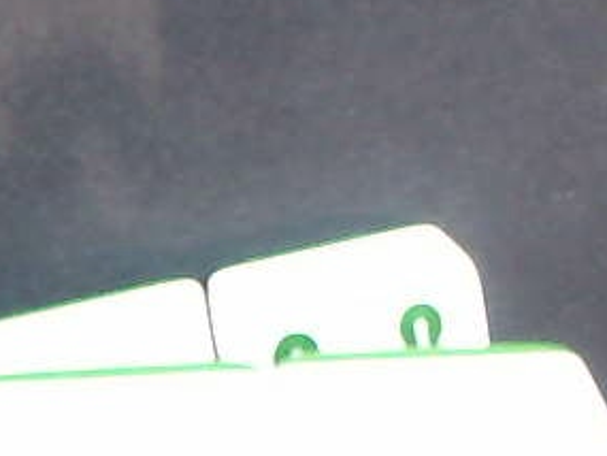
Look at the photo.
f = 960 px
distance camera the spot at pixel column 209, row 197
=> 13.2 cm.
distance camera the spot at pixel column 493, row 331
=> 14.3 cm.
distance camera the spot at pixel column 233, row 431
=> 9.4 cm.
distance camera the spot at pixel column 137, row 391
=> 9.9 cm.
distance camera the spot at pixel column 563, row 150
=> 13.8 cm.
